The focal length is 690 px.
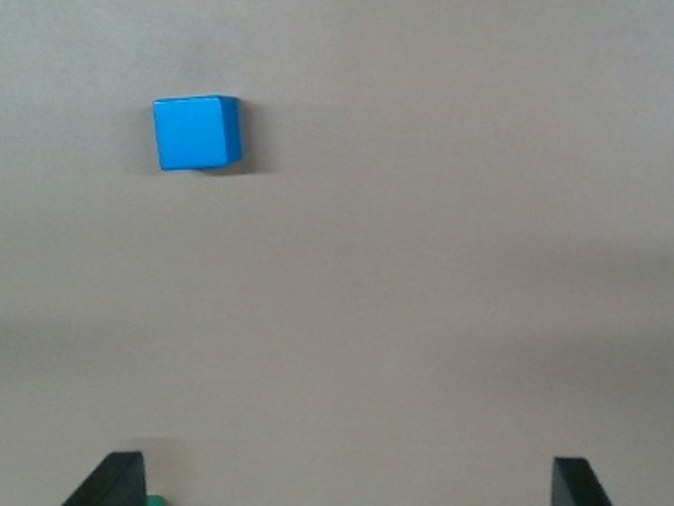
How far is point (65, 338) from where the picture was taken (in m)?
0.587

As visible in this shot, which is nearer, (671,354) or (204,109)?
(204,109)

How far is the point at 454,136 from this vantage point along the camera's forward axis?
52.4cm

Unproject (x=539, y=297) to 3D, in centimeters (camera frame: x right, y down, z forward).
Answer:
(16.2, 3.6, 54.6)

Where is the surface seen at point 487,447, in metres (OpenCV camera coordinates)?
(0.126, 0.163, 0.578)

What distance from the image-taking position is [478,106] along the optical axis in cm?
51.8

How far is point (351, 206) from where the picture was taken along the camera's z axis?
54.3 centimetres

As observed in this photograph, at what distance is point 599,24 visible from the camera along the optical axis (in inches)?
19.55

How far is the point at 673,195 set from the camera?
51.9cm

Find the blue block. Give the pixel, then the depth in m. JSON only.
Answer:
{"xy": [195, 133], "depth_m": 0.489}

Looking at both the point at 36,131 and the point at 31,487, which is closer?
the point at 36,131

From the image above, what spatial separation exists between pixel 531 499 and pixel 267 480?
0.225 metres

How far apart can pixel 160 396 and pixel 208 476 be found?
3.19 inches

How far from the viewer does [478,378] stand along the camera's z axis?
0.565 m

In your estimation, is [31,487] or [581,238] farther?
[31,487]

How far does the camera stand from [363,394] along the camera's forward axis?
576mm

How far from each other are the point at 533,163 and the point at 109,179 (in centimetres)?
33.0

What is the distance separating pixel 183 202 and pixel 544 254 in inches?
11.31
